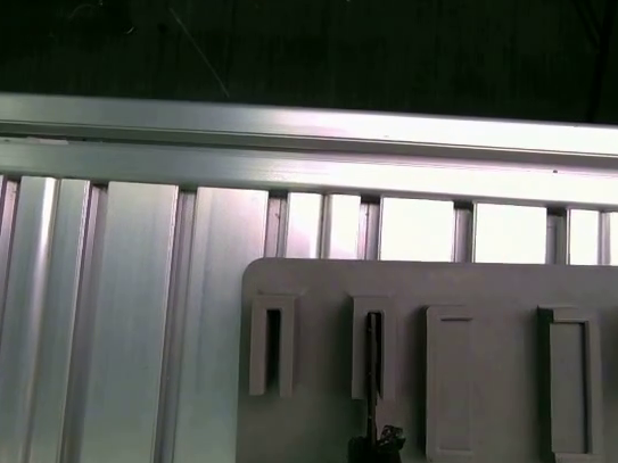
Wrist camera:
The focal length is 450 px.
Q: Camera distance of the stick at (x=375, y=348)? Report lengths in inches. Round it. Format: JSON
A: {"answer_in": 6}
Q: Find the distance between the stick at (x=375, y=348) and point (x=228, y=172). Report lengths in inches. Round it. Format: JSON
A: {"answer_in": 4}
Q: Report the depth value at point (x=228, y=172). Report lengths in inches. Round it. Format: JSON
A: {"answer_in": 8}
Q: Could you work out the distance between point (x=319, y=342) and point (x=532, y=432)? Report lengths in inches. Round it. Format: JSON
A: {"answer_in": 4}
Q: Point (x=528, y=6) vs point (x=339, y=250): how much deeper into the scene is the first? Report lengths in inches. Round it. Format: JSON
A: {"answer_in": 33}
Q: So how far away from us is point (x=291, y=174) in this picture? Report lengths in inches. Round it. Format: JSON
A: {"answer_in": 8}
